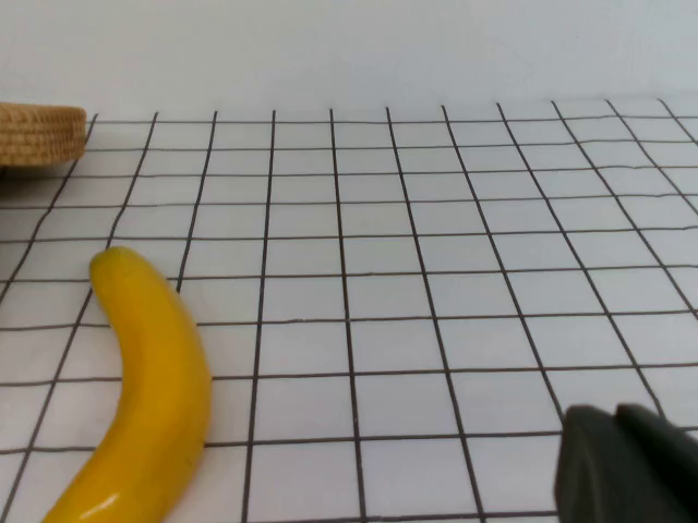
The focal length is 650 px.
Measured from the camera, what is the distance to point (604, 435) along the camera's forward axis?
0.329 ft

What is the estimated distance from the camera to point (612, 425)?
104 mm

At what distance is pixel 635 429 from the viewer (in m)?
0.102

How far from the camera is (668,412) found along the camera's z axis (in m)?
0.255

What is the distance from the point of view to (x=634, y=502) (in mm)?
83

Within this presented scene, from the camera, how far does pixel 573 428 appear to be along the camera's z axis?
0.108 metres
